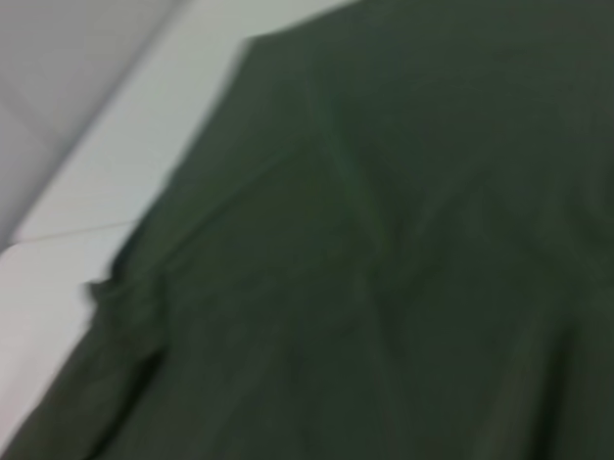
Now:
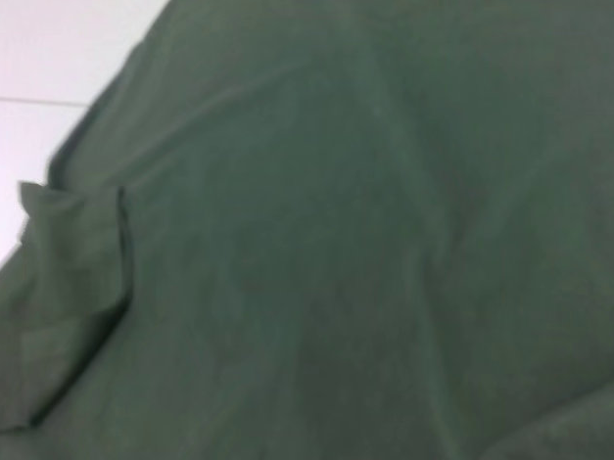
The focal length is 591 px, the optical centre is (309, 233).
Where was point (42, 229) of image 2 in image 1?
[106, 313]
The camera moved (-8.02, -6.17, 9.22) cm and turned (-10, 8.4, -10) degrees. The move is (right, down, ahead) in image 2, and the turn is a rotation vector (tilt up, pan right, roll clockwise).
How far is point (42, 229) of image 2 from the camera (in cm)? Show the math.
Match in image 1: (106, 313)
Lens distortion: small
With the camera's turn undone = (106, 313) rotated by (10, -8.4, 10) degrees = (2, 165)
Disparity in y = 165 - 229 = -64 px
Pixels from centre = 165 - 233 = -68 px
Depth = (focal length × move down - pixels from centre × move ahead) / disparity = (591 × (-6.17) - (-68) × 9.22) / (-64) = (-3646.47 - (-626.96)) / (-64) = -3019.51 / (-64) = 47.2 cm
